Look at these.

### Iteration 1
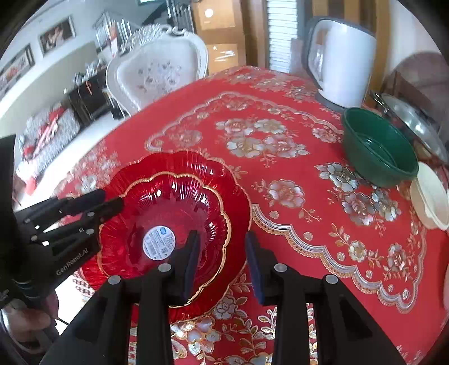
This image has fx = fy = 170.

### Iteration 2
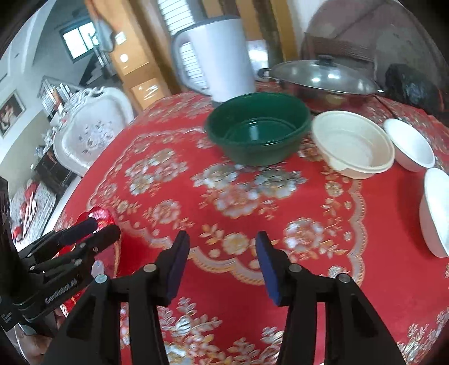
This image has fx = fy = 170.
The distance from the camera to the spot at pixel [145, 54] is 749 mm.
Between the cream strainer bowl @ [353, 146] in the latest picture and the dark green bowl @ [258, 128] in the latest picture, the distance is 188 mm.
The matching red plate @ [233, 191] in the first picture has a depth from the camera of 174 mm.
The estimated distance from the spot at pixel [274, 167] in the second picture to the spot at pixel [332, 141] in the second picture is 121 mm.
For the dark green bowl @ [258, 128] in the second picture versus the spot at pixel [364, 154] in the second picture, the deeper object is the dark green bowl @ [258, 128] in the second picture.
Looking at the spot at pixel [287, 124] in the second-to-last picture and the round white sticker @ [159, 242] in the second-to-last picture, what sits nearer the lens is the round white sticker @ [159, 242] in the second-to-last picture.
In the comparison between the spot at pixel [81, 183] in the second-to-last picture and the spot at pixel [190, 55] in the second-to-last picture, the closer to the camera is the spot at pixel [81, 183] in the second-to-last picture.
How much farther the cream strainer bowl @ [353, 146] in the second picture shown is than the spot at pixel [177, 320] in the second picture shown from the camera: 76 mm.
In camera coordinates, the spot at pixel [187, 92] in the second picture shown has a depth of 613 mm.
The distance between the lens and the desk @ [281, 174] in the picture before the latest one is 235 mm.
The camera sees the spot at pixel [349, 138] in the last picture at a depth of 242 mm.
